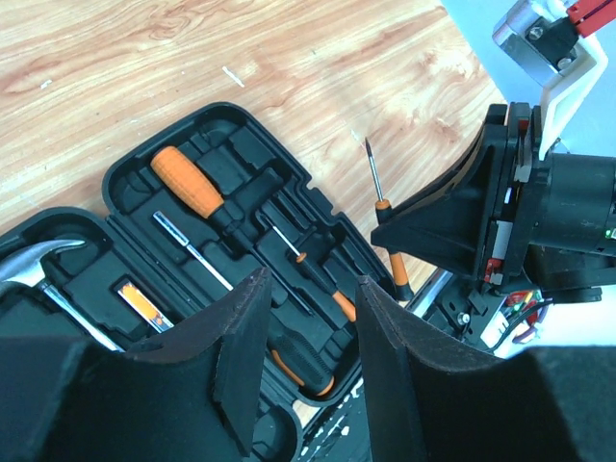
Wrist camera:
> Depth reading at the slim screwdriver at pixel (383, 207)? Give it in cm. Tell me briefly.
Maybe 29.1 cm.
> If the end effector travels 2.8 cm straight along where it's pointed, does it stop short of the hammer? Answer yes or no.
Yes
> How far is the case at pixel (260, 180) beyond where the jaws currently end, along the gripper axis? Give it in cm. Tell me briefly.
Approx. 17.9 cm.
